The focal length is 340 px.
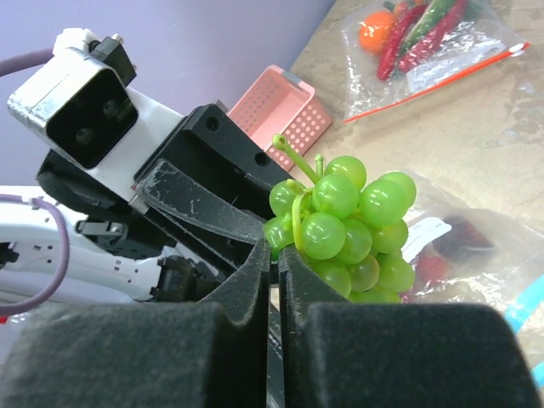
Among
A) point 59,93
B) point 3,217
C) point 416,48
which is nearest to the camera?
point 59,93

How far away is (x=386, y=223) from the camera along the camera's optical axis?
145mm

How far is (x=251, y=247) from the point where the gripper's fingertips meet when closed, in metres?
0.052

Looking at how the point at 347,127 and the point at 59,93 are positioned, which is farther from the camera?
the point at 347,127

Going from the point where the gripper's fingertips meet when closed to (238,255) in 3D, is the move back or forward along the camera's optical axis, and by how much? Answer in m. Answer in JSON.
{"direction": "forward", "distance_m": 0.046}

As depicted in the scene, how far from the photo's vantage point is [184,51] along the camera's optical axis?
0.725 metres

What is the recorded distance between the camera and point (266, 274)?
0.327 feet

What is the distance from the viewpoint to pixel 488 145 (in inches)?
17.45

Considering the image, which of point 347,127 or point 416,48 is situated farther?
point 347,127

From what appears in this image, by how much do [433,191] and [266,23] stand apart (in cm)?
59.7

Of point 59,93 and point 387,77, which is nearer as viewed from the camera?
point 59,93

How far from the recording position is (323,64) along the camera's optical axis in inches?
29.84

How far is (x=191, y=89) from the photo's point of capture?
2.510 ft

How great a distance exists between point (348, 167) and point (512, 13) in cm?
55.8

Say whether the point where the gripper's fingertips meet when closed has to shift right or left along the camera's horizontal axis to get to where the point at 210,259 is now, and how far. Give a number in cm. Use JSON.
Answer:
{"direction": "left", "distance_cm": 4.1}

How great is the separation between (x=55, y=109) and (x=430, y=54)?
56.7 centimetres

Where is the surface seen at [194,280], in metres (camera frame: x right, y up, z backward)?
(-0.146, -0.125, -0.582)

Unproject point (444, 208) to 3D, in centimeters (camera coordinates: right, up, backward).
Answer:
(22.4, 0.0, -44.6)

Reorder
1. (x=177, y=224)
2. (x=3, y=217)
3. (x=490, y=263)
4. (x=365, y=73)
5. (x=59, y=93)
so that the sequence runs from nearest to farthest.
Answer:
(x=59, y=93)
(x=177, y=224)
(x=3, y=217)
(x=490, y=263)
(x=365, y=73)

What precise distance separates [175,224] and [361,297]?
0.110 metres

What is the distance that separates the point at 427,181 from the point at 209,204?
0.398 metres

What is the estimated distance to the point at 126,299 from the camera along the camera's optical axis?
0.527 meters

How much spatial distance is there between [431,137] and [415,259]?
256 millimetres

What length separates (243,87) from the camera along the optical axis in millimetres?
831

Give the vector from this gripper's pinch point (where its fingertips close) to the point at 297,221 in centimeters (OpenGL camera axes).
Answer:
(0.9, 1.1, 1.6)

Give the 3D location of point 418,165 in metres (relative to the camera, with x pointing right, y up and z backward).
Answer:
(0.211, 0.065, -0.497)

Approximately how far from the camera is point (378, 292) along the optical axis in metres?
0.159
